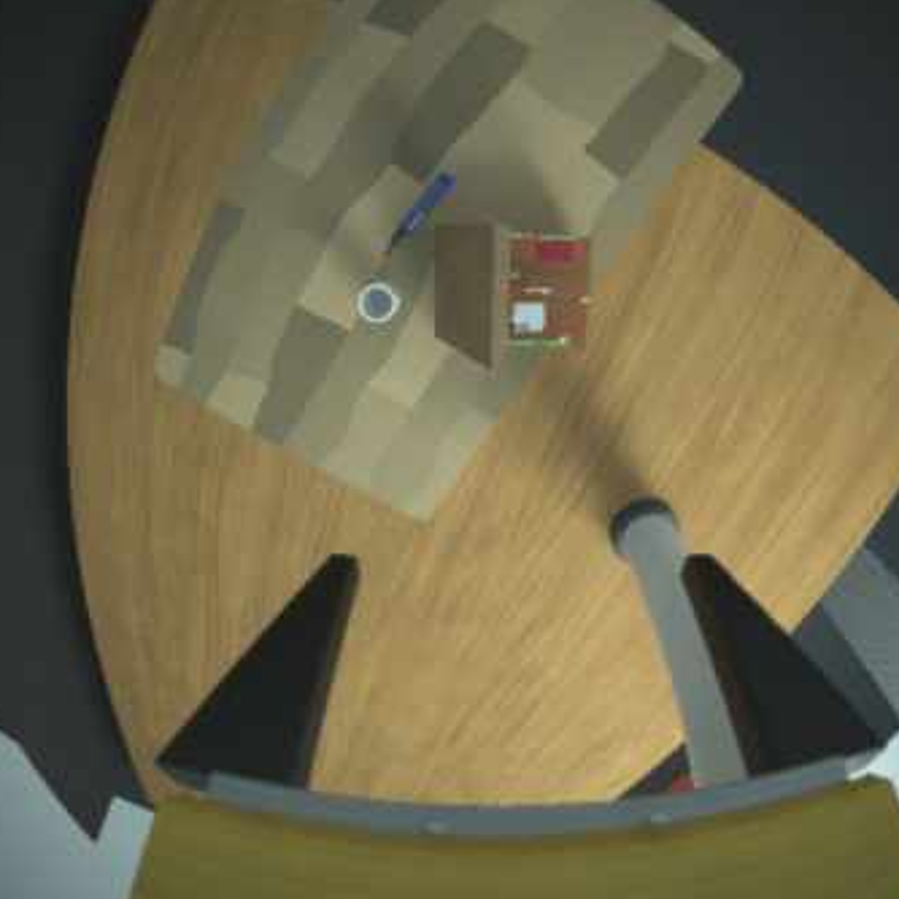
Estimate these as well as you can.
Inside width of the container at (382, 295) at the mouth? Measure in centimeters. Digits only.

2.9

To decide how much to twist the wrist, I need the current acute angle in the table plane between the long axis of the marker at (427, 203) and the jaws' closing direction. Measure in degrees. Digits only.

51

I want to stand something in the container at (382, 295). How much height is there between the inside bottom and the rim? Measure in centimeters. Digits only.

3.5

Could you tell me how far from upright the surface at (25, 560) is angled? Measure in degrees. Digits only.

0

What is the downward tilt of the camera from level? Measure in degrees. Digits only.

64

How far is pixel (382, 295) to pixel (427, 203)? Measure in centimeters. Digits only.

10.1

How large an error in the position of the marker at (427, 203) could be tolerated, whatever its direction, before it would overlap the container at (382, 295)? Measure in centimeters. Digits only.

2.4

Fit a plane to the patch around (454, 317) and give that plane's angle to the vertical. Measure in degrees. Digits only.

23

